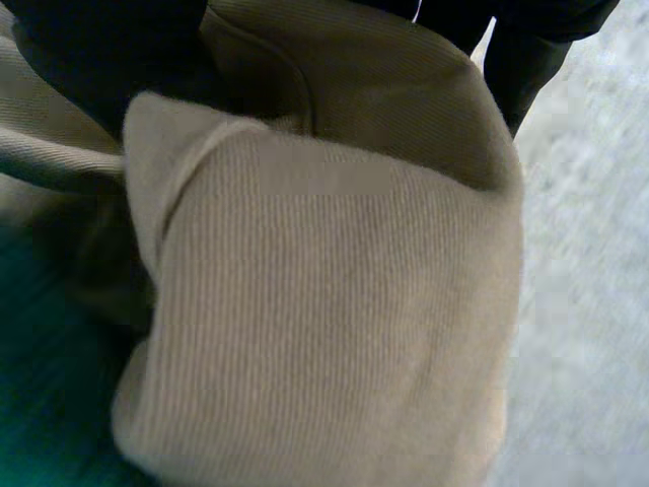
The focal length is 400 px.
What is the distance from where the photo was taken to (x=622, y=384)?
0.46 metres

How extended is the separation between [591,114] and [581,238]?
7.19 inches

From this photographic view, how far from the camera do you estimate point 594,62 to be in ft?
1.86

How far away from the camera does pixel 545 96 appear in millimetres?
553

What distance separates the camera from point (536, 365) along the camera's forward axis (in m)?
0.47

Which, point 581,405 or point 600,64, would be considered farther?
point 600,64

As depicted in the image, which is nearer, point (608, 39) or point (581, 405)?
point (581, 405)

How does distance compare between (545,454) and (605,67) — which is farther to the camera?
(605,67)

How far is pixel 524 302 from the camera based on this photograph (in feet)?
1.59

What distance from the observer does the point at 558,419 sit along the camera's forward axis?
0.45m

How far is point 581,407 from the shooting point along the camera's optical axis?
0.46 m

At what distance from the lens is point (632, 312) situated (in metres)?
0.48

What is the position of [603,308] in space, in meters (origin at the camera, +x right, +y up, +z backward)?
(0.346, -0.084, -0.484)

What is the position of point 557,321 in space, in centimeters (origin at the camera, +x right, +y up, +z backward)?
(28.5, -9.8, -47.9)

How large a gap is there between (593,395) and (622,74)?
1.449 feet

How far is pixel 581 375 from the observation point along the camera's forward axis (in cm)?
46.5

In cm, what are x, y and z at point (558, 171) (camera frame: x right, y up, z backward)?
(31.5, 9.1, -52.6)

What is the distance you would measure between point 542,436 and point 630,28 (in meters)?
0.58

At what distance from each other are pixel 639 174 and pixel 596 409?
1.019 feet

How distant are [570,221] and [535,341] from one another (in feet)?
0.53

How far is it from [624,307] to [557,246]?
0.348 feet
